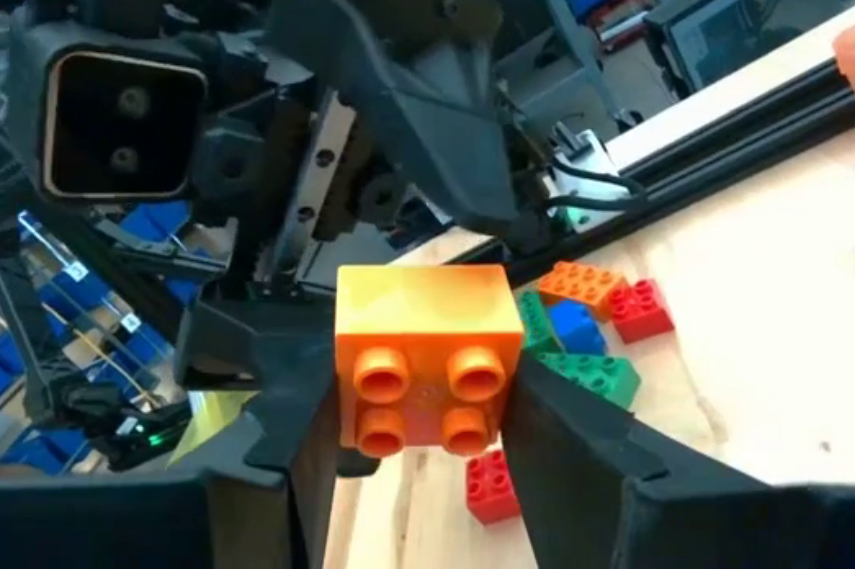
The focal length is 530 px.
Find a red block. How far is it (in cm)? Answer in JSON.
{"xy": [635, 301], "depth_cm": 34.1}
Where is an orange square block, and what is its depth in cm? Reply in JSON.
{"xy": [429, 321], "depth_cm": 9.0}
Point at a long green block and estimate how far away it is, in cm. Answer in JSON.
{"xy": [602, 373], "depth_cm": 31.3}
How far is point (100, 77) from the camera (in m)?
0.131
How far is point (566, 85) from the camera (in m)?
2.535
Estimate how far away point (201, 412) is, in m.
0.535
